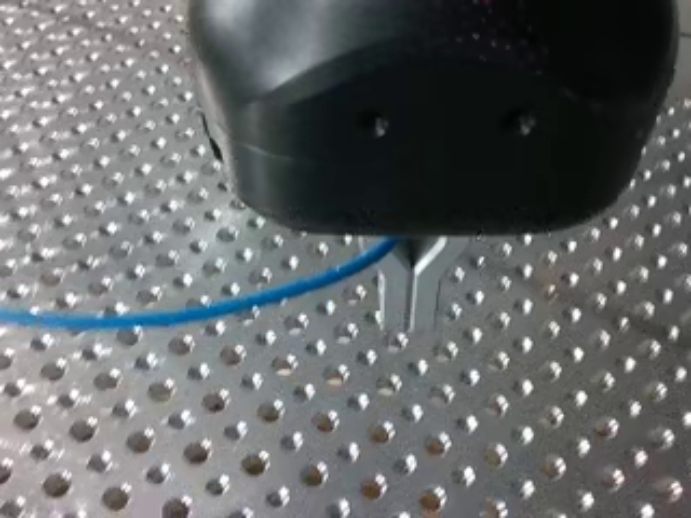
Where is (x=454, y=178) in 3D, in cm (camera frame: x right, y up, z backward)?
(1.4, 1.0, -8.4)

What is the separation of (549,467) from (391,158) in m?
0.18

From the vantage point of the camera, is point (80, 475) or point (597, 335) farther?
point (597, 335)

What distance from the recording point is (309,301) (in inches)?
10.48

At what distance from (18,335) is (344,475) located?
134mm

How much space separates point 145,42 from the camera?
1.248 feet

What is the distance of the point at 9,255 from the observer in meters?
0.27

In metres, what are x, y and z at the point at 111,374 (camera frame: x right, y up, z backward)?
(-0.086, -0.042, -0.241)

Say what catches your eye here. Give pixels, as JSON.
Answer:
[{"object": "blue cable", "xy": [141, 316]}]

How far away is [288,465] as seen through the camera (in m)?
0.22

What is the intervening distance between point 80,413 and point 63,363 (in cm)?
2.3

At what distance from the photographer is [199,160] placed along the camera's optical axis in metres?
0.32

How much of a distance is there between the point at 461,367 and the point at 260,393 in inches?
3.01

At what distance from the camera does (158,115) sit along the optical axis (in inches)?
13.25

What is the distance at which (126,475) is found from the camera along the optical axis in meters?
0.22

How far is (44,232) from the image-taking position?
28.2 cm

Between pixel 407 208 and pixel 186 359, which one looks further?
pixel 186 359

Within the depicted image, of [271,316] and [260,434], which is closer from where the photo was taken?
[260,434]
